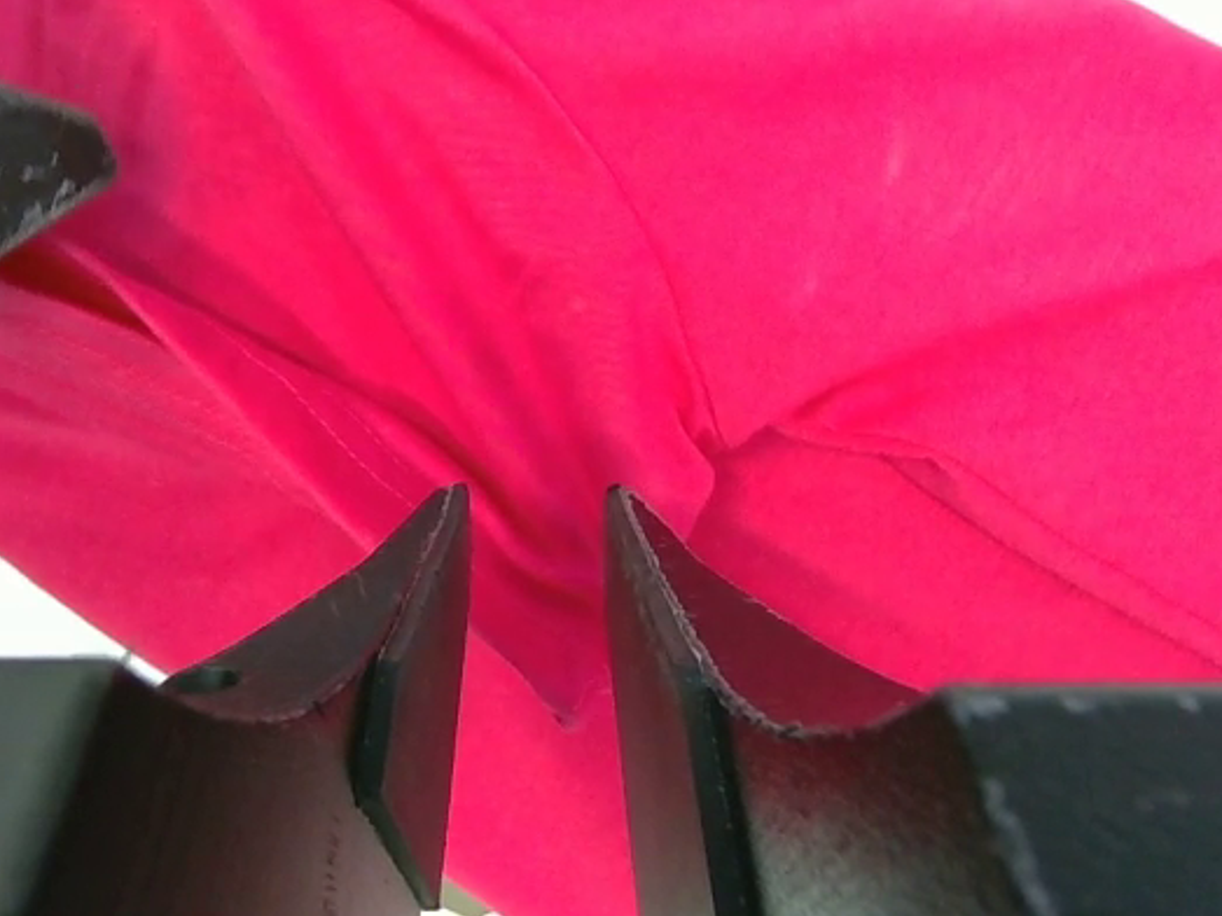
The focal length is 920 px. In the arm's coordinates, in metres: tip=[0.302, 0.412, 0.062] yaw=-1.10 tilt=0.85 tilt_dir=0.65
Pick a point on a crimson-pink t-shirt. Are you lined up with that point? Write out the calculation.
Crimson-pink t-shirt: pixel (688, 167)
Going straight down, the gripper lands at: (562, 491)
Gap right in the image ≈ 0.024 m
Gap up in the image ≈ 0.060 m
Image right, in the arm's axes = (cos(yaw), sin(yaw)) = (cos(-1.10), sin(-1.10)) = (0.454, -0.891)
Image up, in the arm's axes = (-sin(yaw), cos(yaw)) = (0.891, 0.454)
Move = gap right * image right + gap up * image up = 0.024 * (0.454, -0.891) + 0.060 * (0.891, 0.454) = (0.064, 0.006) m
Goal = tip + move = (0.302, 0.412) + (0.064, 0.006) = (0.366, 0.418) m
Distance to move = sqrt(0.064^2 + 0.006^2) = 0.064 m
Lined up (within 0.02 m)? 0.064 >= 0.02, so no
